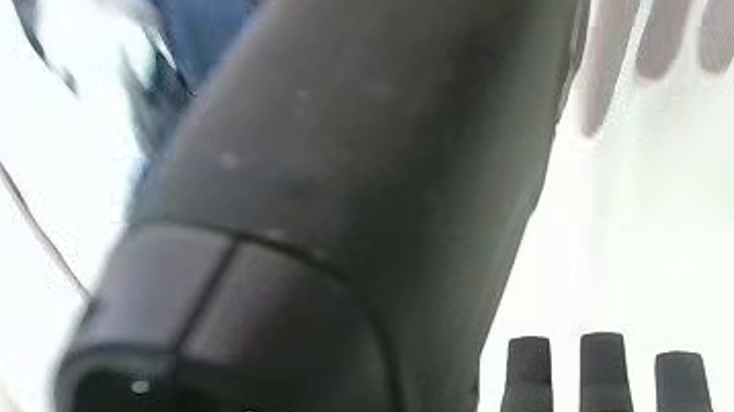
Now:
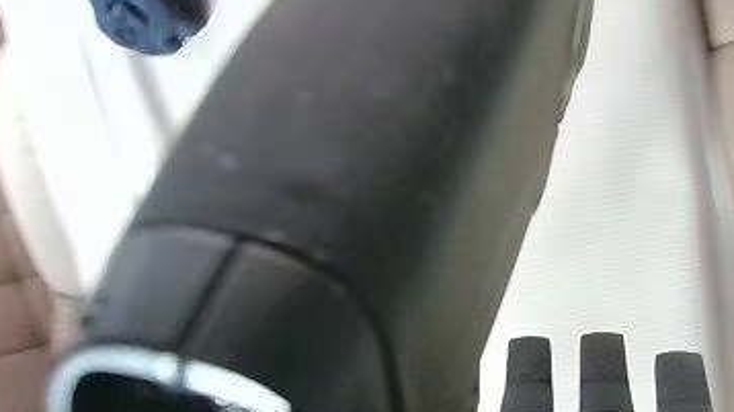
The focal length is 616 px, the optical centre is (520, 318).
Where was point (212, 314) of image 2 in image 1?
on the gripper
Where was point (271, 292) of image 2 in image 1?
on the gripper
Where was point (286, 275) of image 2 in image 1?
on the gripper
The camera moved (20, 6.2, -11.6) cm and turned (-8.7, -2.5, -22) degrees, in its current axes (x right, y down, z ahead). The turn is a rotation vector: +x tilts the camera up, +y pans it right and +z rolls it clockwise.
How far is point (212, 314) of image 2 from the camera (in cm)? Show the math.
Match in image 1: it moves with the camera, so can't triangulate
Depth by eye ~ 5.0 cm
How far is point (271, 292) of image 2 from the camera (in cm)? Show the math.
Match in image 1: it moves with the camera, so can't triangulate
Depth by eye ~ 5.1 cm
